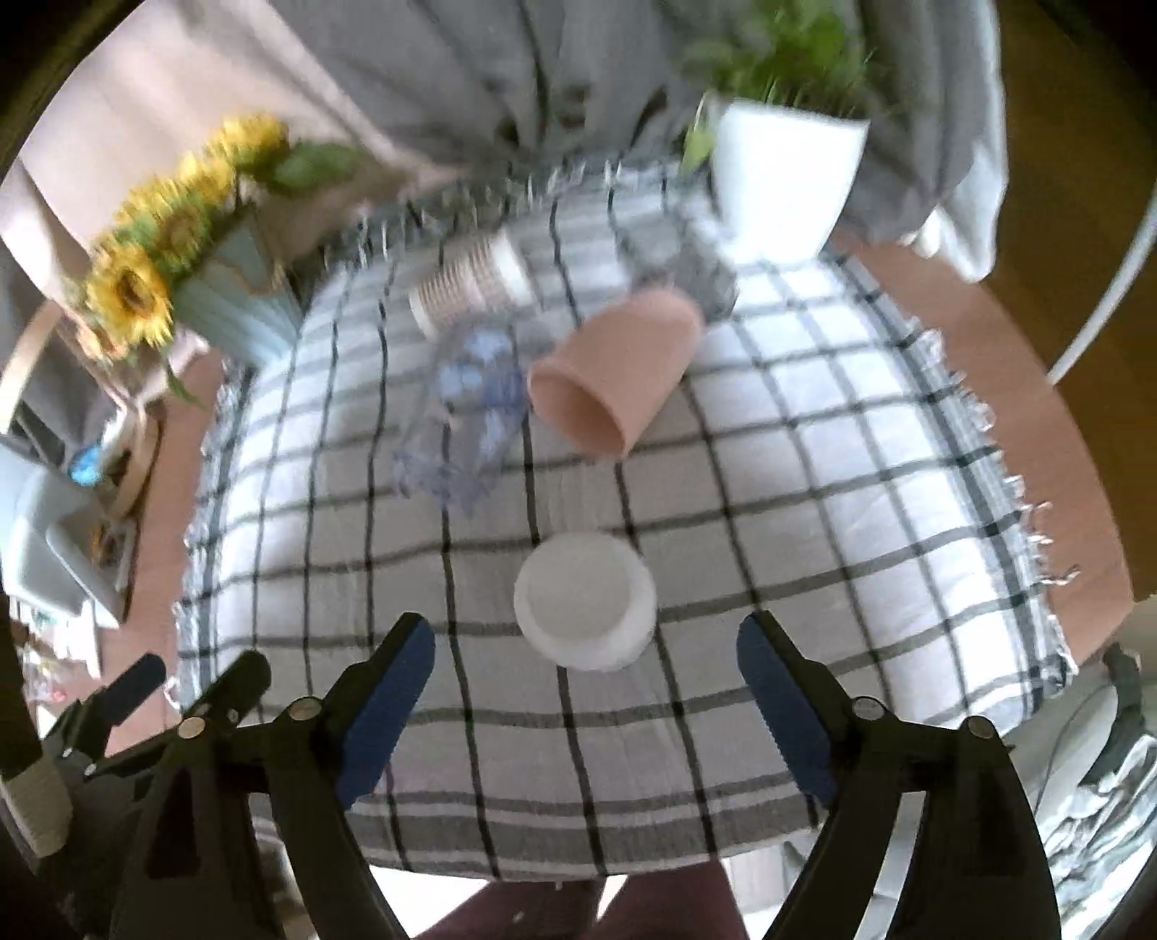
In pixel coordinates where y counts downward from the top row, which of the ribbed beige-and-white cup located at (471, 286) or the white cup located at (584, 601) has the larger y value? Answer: the white cup
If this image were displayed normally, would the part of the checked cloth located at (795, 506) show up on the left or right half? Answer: right
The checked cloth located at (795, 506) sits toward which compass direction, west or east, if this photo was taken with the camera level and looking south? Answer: west
